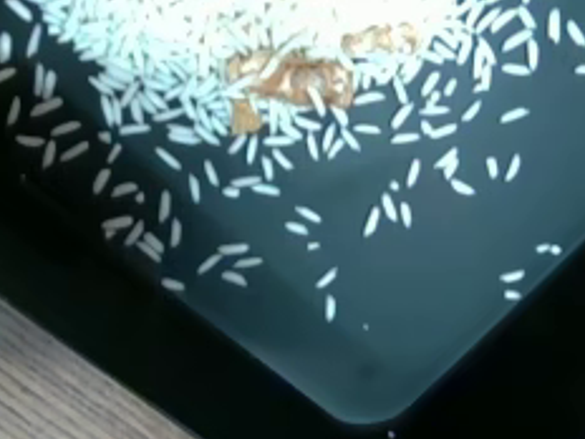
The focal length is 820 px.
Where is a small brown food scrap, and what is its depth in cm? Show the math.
Position in the image: (298, 76)
Edge pixels: (225, 69), (352, 88)
Span in pixels = sqrt((352 - 225)^2 + (88 - 69)^2) = 128 px
Real span ≈ 2.9 cm
Depth = focal length * real span / span in pixels = 820 * 2.9 / 128 = 18.6 cm
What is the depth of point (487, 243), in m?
0.198
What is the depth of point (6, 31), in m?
0.173
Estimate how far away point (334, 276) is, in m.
0.199
